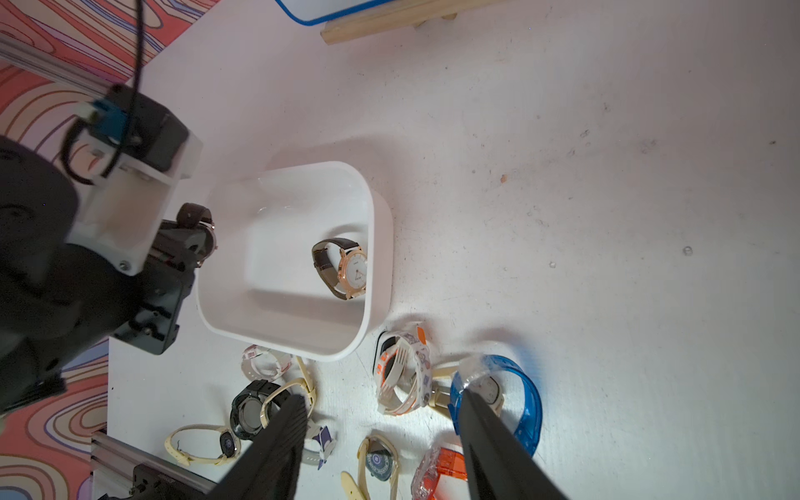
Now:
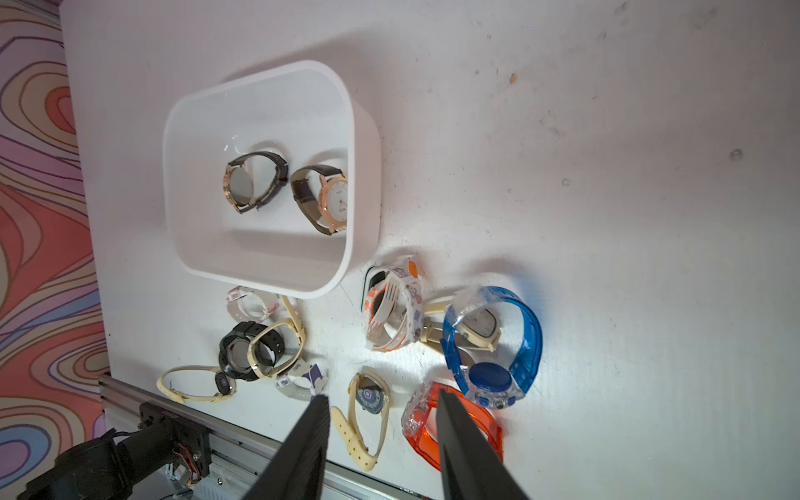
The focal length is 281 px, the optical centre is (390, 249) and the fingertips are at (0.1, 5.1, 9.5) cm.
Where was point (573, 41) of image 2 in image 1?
[550, 154]
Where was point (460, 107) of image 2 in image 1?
[461, 197]
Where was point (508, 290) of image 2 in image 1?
[509, 359]
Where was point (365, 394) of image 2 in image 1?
[374, 459]
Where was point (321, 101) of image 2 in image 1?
[343, 187]
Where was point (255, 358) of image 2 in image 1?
[267, 418]
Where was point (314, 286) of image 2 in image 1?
[332, 350]
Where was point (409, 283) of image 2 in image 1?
[419, 349]
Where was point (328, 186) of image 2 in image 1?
[347, 258]
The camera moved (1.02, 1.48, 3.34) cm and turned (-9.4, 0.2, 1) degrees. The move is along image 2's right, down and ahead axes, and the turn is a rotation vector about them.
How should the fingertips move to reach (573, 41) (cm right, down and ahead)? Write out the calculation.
In image 1: (550, 154)
Lens distortion: small, but non-square pixels can throw off triangulation
Depth ≈ 18.4 cm
Right of the camera ≈ 12.1 cm
Down from the camera ≈ -12.8 cm
Offset = (right, down, depth) − fingertips = (12.1, -12.8, 18.4) − (0.1, 5.1, 9.5) = (12.0, -17.9, 8.9) cm
If I closed now, would that point be between the fingertips? no
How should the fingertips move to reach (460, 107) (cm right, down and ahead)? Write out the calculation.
In image 1: (461, 197)
Lens distortion: small, but non-square pixels can throw off triangulation
Depth ≈ 21.9 cm
Right of the camera ≈ 5.5 cm
Down from the camera ≈ -10.4 cm
Offset = (right, down, depth) − fingertips = (5.5, -10.4, 21.9) − (0.1, 5.1, 9.5) = (5.4, -15.5, 12.4) cm
If I closed now, would that point be between the fingertips? no
